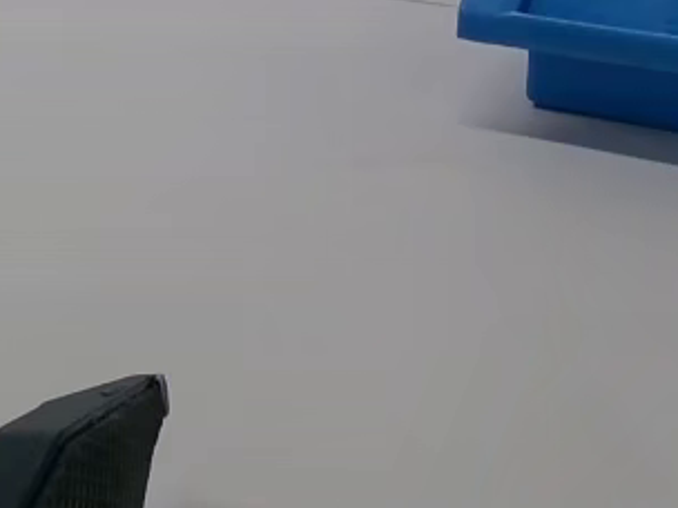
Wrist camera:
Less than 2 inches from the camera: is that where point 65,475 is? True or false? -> false
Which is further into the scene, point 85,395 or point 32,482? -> point 85,395
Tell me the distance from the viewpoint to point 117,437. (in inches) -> 3.4 inches
